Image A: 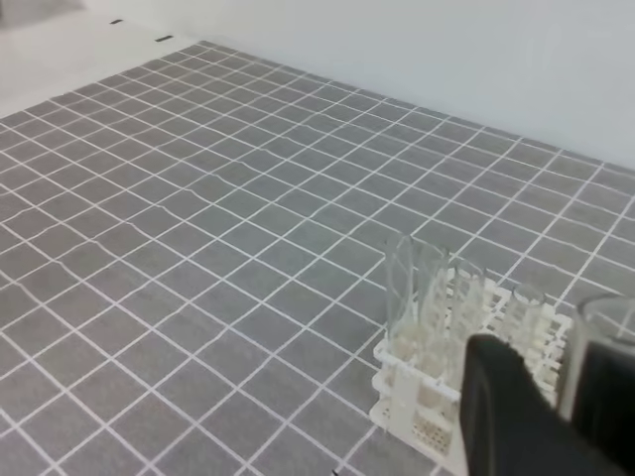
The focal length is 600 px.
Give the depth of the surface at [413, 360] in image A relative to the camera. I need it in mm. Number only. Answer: 371
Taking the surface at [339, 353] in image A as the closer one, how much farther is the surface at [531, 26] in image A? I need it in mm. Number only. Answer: 201
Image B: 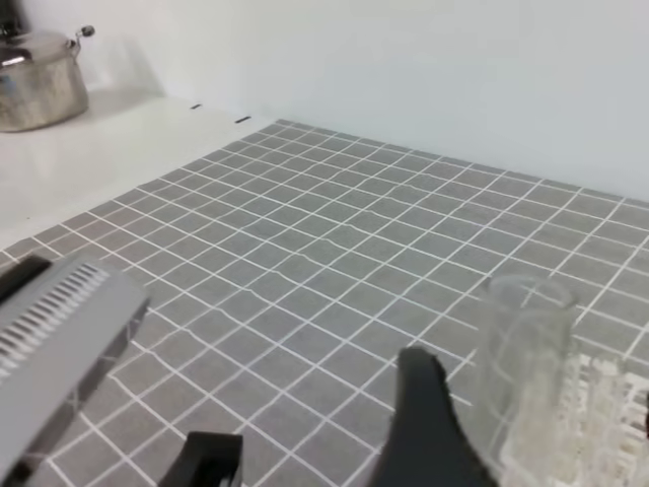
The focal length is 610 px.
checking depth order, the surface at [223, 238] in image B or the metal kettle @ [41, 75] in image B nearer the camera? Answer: surface at [223, 238] in image B
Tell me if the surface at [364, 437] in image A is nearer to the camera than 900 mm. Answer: yes
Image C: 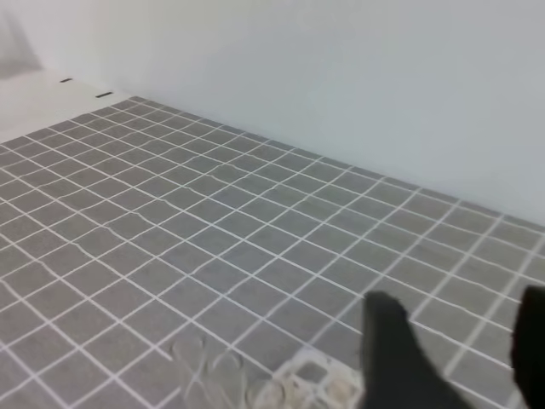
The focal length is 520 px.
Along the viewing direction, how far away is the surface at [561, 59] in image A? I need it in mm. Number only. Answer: 661
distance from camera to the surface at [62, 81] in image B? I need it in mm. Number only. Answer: 1207
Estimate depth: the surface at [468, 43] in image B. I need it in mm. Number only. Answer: 745
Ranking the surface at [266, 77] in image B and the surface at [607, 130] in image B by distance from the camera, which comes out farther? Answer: surface at [266, 77] in image B
